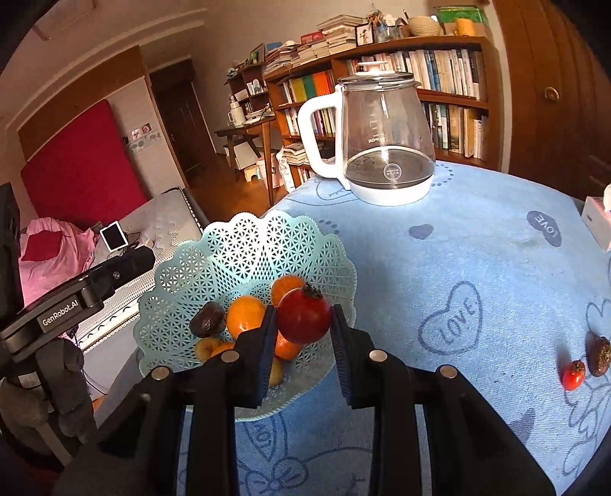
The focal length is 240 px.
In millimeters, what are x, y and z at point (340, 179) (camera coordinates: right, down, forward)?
(59, -115, 363)

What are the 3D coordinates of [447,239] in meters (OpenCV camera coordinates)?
(0.170, -0.014, 0.241)

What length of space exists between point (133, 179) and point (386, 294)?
3499mm

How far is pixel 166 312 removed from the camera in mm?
215

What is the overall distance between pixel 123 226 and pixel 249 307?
2.22 meters

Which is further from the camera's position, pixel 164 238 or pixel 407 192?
pixel 164 238

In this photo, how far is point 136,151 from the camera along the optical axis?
8.737 feet

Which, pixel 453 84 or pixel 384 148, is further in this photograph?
pixel 453 84

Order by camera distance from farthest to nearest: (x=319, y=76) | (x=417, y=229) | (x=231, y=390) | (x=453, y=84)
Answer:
(x=319, y=76), (x=453, y=84), (x=417, y=229), (x=231, y=390)

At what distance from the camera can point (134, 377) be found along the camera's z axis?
7.36 inches

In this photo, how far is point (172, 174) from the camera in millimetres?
3147

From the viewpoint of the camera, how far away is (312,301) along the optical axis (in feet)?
0.37

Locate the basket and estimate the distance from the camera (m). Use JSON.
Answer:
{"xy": [244, 251], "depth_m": 0.270}

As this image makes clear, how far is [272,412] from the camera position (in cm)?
11.8

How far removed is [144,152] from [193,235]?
110.71 inches

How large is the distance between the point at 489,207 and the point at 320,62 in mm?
1281

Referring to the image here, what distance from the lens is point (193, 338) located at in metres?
0.21

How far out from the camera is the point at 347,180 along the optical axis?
35.3 cm
